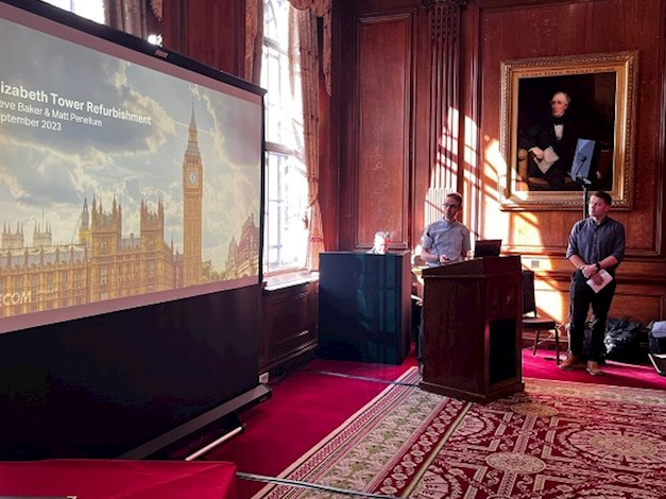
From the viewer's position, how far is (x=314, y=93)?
6559 millimetres

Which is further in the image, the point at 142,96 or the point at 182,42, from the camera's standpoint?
the point at 182,42

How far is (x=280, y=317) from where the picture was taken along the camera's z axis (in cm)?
563

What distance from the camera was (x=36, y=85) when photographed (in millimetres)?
2743

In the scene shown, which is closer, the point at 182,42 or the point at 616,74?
the point at 182,42

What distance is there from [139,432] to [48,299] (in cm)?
91

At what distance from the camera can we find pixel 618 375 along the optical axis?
565 cm

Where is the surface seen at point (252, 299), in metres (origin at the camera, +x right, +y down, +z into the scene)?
(-0.54, 0.34, 4.52)

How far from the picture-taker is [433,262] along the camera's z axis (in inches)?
245

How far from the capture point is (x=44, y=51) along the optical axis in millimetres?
2788

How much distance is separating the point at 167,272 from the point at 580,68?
4.83 m

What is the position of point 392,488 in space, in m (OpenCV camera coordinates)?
(0.29, 1.15, 3.25)

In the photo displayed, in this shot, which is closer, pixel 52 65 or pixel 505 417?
pixel 52 65

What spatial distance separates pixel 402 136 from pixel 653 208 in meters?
2.60

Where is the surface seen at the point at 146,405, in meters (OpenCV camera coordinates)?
(-0.95, 0.79, 3.43)

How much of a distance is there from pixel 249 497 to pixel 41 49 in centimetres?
215

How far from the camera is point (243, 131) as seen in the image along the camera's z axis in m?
4.35

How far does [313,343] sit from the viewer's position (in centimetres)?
618

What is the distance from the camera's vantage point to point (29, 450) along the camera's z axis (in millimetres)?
2753

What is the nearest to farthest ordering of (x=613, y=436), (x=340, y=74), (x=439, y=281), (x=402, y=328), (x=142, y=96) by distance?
(x=142, y=96)
(x=613, y=436)
(x=439, y=281)
(x=402, y=328)
(x=340, y=74)

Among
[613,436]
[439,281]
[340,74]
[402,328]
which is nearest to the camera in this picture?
[613,436]

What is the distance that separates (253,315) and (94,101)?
1.94m

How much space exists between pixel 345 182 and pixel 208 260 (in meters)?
3.67
